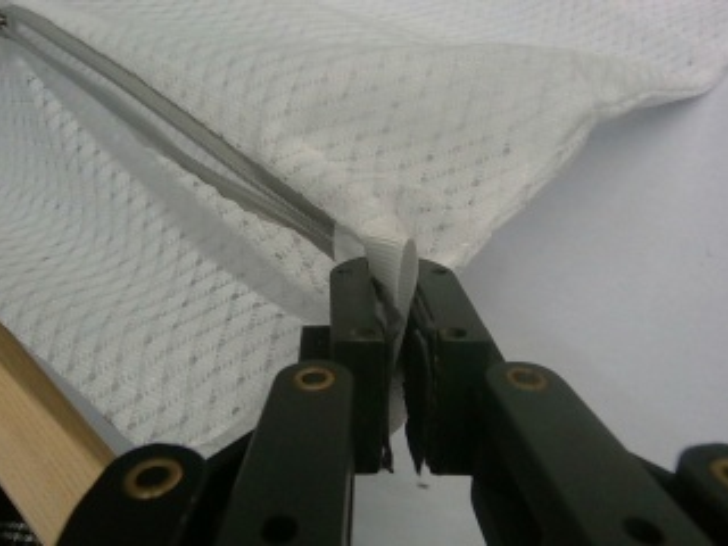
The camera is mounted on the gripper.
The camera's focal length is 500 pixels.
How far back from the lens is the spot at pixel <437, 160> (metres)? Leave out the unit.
0.165

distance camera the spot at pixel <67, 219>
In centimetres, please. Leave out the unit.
18.8

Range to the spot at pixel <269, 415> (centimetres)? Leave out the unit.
6.3

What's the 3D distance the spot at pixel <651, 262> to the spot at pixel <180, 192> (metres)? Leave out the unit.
0.174

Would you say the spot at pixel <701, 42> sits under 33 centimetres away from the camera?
Yes.

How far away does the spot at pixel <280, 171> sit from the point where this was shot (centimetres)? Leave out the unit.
15.4

